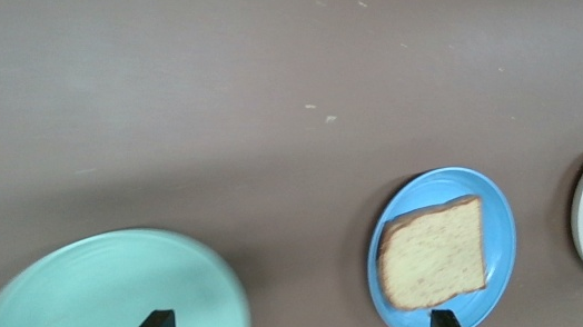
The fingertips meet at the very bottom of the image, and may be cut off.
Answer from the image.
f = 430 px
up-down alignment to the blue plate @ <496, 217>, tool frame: down 4.0 cm
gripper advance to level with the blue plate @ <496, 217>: 33.9 cm
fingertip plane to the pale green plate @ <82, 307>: 17.8 cm
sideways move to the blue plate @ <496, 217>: right 20.4 cm
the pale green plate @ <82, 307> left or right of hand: left
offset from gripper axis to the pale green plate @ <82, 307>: left 19.3 cm and down 7.7 cm
